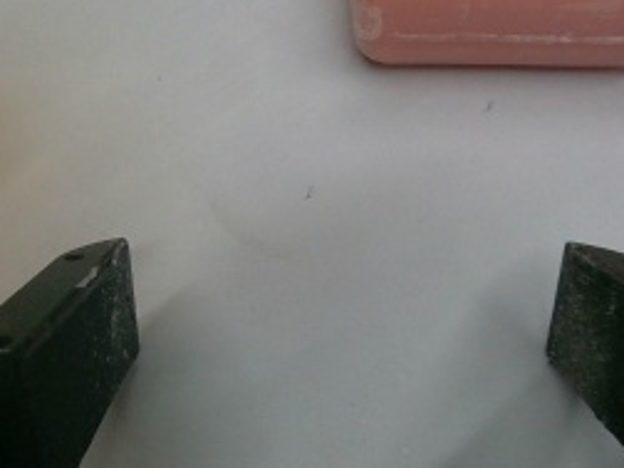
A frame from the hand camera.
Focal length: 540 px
Q: Can you measure pixel [261, 231] to pixel [107, 434]? (Unit: millimeters)
A: 48
Q: Could you check which is nearer to the camera, pixel [107, 434] or pixel [261, 231]?
A: pixel [107, 434]
Q: I need to know: is pixel [199, 125] over 170mm from the camera? (yes/no)
A: no
Q: Quick one: pixel [186, 28] nearer the lens than pixel [167, 214]? (yes/no)
A: no
Q: In this picture, how far from the camera is pixel [266, 43]? (Unit: millimeters)
A: 140
